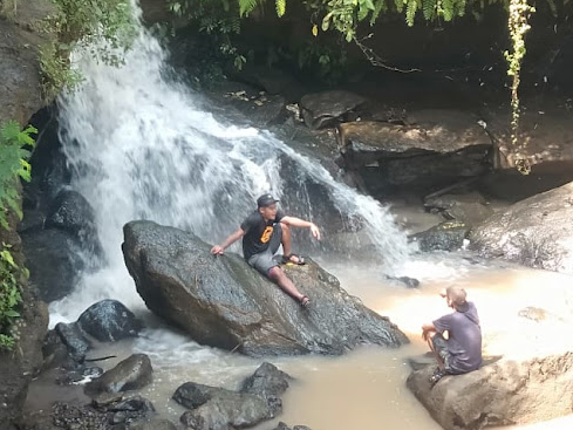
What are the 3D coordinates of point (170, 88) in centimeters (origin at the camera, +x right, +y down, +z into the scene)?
(-189, -206, 1025)

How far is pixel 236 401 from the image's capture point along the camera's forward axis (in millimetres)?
5111

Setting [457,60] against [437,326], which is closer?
[437,326]

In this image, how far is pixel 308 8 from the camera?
9.95 m

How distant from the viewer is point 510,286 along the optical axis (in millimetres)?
7939

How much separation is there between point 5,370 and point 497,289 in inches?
225

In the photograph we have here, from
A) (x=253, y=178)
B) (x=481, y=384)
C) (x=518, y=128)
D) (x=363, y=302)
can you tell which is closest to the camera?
(x=481, y=384)

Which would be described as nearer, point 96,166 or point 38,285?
point 38,285

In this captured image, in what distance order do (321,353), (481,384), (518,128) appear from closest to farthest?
(481,384), (321,353), (518,128)

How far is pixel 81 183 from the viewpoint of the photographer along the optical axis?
8.25 m

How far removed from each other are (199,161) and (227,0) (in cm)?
270

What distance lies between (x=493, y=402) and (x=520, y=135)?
647 cm

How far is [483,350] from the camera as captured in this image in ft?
19.0

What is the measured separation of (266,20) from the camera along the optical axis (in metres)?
10.6

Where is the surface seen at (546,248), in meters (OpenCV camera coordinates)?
(3.43, 0.45, 8.64)

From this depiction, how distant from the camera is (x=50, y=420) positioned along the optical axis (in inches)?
193

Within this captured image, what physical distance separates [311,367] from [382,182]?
502cm

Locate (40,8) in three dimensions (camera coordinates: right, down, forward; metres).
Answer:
(-2.53, -2.12, 6.39)

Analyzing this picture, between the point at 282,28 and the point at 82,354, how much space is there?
22.4 ft

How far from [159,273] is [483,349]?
310 cm

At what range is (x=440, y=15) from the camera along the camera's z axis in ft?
34.9

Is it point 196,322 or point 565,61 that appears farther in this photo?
point 565,61

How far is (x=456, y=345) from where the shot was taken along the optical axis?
527 cm
